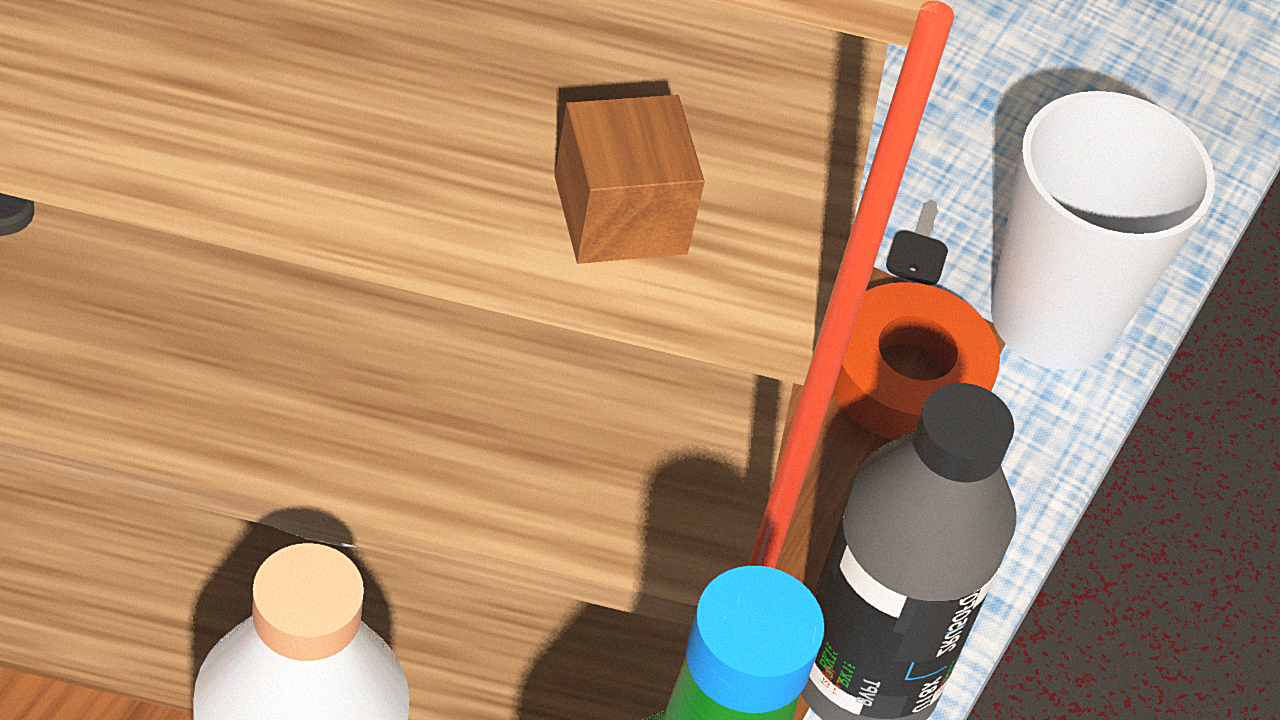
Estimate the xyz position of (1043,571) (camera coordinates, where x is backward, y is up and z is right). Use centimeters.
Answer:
(-99.1, -8.1, 15.4)

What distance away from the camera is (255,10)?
73.5 cm

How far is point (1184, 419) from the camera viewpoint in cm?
214.5

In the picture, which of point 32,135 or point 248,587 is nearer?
point 32,135

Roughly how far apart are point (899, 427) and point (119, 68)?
1.306 feet

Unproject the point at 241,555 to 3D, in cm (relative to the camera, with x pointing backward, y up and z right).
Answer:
(-93.2, -7.0, -14.3)

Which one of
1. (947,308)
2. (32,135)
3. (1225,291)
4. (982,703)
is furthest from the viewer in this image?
(1225,291)

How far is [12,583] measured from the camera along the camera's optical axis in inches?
35.94

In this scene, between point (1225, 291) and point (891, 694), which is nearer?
point (891, 694)

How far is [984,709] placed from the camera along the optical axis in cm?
195.2

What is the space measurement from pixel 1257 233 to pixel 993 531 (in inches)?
59.25

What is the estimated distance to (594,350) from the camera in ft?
2.77

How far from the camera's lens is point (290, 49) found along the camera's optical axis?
72.8 cm

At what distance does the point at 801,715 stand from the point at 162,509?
0.24 metres

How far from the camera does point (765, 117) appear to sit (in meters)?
0.74

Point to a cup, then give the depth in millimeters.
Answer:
(1106,184), 1041 millimeters

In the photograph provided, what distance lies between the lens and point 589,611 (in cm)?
93.7

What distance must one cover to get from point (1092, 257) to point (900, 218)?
126 mm
